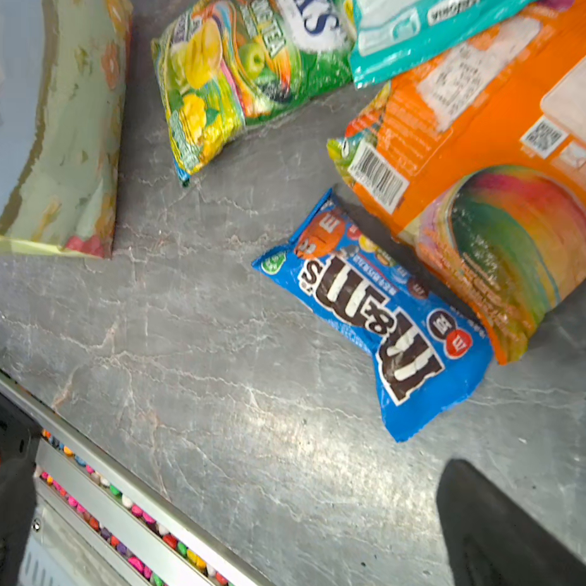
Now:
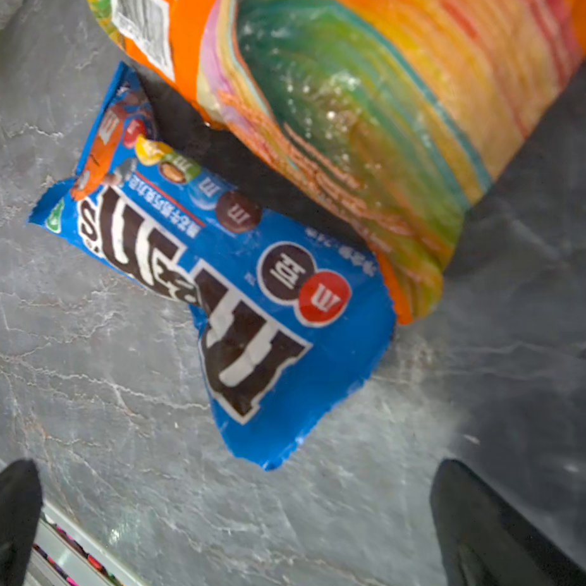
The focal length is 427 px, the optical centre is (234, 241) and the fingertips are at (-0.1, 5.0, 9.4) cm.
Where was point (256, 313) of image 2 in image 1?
[424, 341]
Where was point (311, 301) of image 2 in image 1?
[452, 342]
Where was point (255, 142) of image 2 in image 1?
[434, 256]
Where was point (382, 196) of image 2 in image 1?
[511, 296]
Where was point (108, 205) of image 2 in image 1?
[335, 267]
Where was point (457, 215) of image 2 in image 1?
[542, 313]
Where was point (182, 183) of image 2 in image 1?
[387, 266]
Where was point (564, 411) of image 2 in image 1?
[575, 427]
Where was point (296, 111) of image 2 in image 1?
[473, 249]
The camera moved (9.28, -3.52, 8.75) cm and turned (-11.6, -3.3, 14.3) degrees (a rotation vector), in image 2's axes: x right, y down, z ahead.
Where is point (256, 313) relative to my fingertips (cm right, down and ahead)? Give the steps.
In image 1: (424, 341)
Lens distortion: small
Corrected for the turn = (424, 341) rotated by (11.6, 3.3, -14.3) degrees = (459, 202)
Disparity in x = 459 - 256 = 203 px
Pixels from centre = 459 - 234 = 225 px
Depth = (focal length * move right - pixels from centre * move ahead) / disparity = (427 * 9.28 - 225 * 8.75) / 203 = (3962.56 - 1968.75) / 203 = 1993.81 / 203 = 9.8 cm
Right of the camera = (x - centre x) * depth / focal length = (256 - 234) * 9.8 / 427 = 0.5 cm
Down from the camera = (y - centre y) * depth / focal length = (313 - 241) * 9.8 / 427 = 1.7 cm
Offset = (right, down, depth) - fingertips = (0.5, 1.7, 9.8) - (-0.1, 5.0, 9.4) = (0.6, -3.3, 0.4) cm
Between the fingers? no
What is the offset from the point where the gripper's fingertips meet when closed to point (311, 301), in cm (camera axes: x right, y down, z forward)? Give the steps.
In image 1: (452, 342)
Lens distortion: small
Corrected for the turn = (452, 342) rotated by (11.6, 3.3, -14.3) degrees = (488, 196)
Disparity in x = 488 - 311 = 177 px
Pixels from centre = 488 - 234 = 254 px
Depth = (focal length * move right - pixels from centre * move ahead) / disparity = (427 * 9.28 - 254 * 8.75) / 177 = (3962.56 - 2222.5) / 177 = 1740.06 / 177 = 9.8 cm
Right of the camera = (x - centre x) * depth / focal length = (311 - 234) * 9.8 / 427 = 1.8 cm
Down from the camera = (y - centre y) * depth / focal length = (301 - 241) * 9.8 / 427 = 1.4 cm
Offset = (right, down, depth) - fingertips = (1.8, 1.4, 9.8) - (-0.1, 5.0, 9.4) = (1.9, -3.6, 0.4) cm
Between the fingers? no
